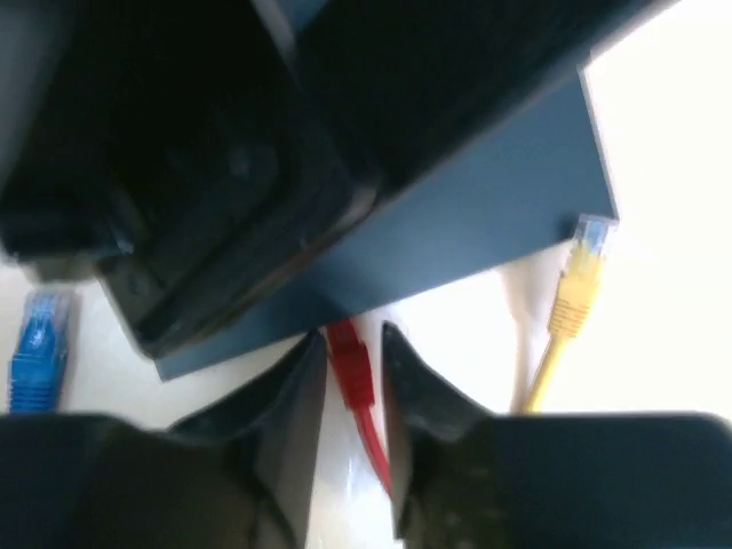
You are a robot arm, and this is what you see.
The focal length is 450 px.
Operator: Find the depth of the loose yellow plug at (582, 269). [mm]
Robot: 162 mm.
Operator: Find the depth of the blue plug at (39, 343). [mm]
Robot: 140 mm.
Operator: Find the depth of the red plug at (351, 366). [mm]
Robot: 156 mm.
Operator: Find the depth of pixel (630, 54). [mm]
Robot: 170 mm.
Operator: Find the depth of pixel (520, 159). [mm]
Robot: 158 mm.
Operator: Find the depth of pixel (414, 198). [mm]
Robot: 153 mm.
